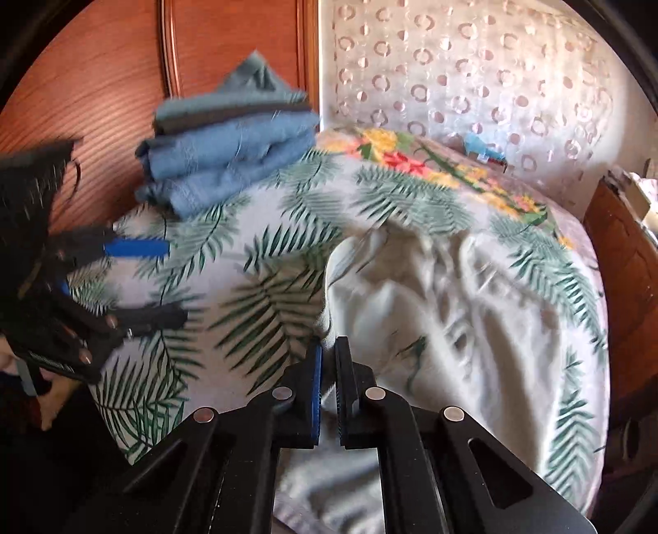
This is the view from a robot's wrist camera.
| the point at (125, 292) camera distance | 0.209 metres |
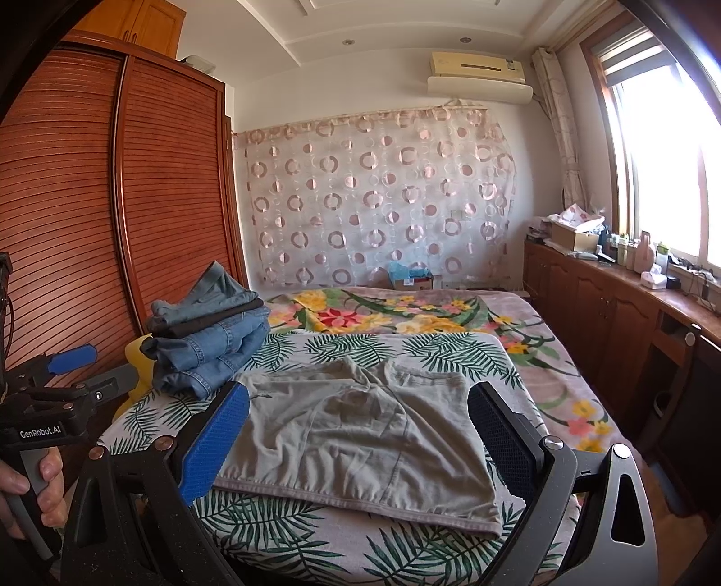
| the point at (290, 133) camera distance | 2.021 metres |
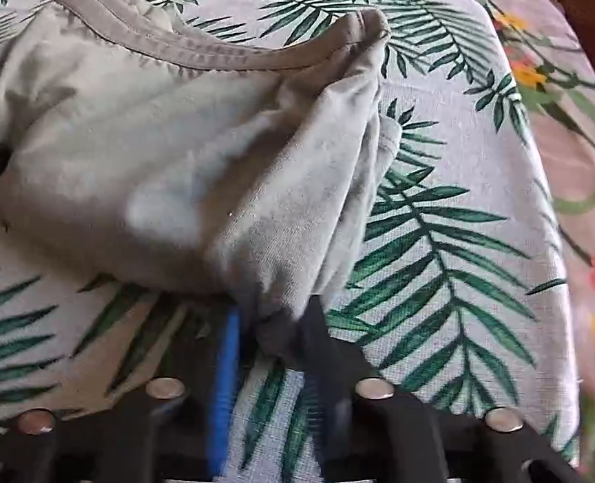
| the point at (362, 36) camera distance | 0.163 metres |
